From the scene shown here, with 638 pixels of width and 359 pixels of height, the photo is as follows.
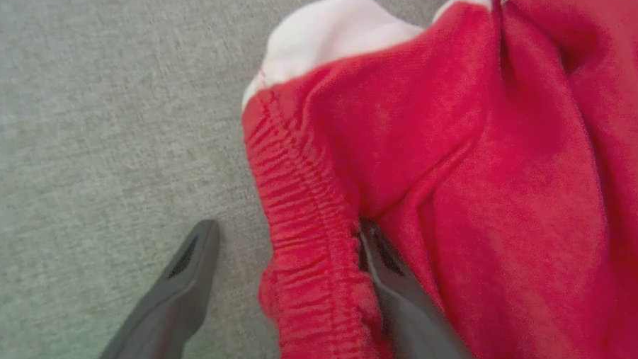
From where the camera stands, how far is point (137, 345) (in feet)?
0.20

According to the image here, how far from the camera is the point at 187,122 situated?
10.8 centimetres

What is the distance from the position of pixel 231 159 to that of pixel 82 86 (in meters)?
0.05

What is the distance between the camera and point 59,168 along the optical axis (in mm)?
96

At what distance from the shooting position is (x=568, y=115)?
0.362 feet

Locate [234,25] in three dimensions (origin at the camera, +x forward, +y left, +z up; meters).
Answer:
(0.125, 0.030, 0.055)

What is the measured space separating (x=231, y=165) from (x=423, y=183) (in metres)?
0.06

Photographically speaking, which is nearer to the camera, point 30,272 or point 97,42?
point 30,272

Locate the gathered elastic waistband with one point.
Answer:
(302,166)

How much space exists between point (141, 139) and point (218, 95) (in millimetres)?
28

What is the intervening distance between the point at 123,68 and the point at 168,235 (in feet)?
0.19

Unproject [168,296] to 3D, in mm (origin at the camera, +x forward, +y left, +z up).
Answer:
(72, 32, -25)

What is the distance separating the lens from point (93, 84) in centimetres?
10.7

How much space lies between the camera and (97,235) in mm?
92

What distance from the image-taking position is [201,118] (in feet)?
0.36

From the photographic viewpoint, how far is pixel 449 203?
0.11 meters

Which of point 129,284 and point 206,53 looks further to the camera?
point 206,53
